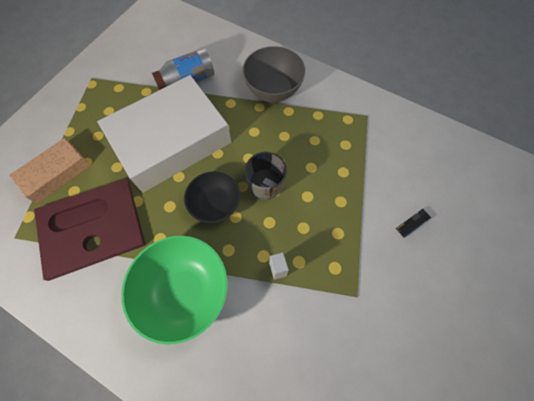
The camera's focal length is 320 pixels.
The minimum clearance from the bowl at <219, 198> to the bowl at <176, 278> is 34 mm.
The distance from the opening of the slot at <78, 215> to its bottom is 7 mm.
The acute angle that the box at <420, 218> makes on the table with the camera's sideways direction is 34 deg.
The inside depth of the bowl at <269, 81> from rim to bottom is 42 mm.
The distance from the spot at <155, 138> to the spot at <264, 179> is 176 mm.
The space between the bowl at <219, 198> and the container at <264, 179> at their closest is 14 mm.
